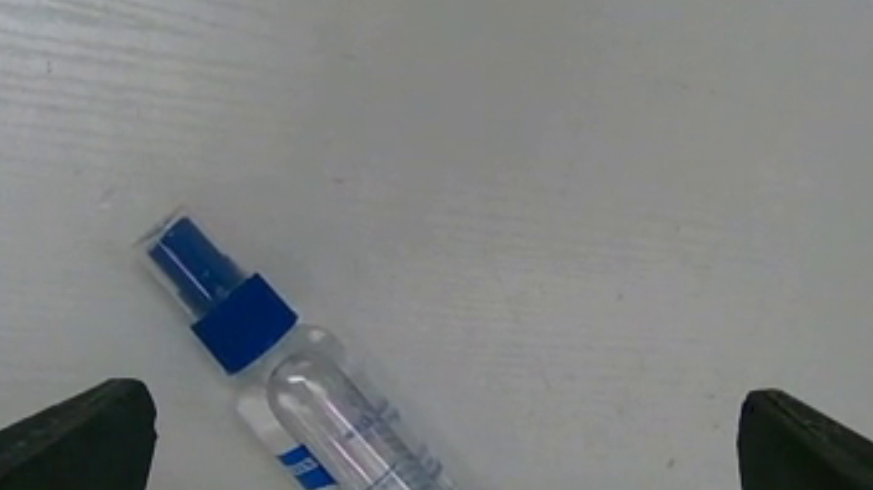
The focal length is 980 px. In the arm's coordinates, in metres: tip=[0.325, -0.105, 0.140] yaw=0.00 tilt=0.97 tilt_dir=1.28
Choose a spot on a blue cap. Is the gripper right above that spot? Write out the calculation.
Blue cap: pixel (240, 309)
Going straight down, the gripper lands at: (298, 372)
Offset right in the image: about -0.014 m
Offset up in the image: about 0.016 m
Image right, in the arm's axes = (cos(yaw), sin(yaw)) = (cos(0.00), sin(0.00)) = (1.000, 0.000)
Image up, in the arm's axes = (-sin(yaw), cos(yaw)) = (0.000, 1.000)
Move = offset right * image right + offset up * image up = -0.014 * (1.000, 0.000) + 0.016 * (0.000, 1.000) = (-0.014, 0.016) m
New position = tip + move = (0.325, -0.105) + (-0.014, 0.016) = (0.311, -0.089) m
Length of the move = sqrt((-0.014)^2 + 0.016^2) = 0.021 m
Lined up (within 0.02 m)? 0.021 >= 0.02, so no
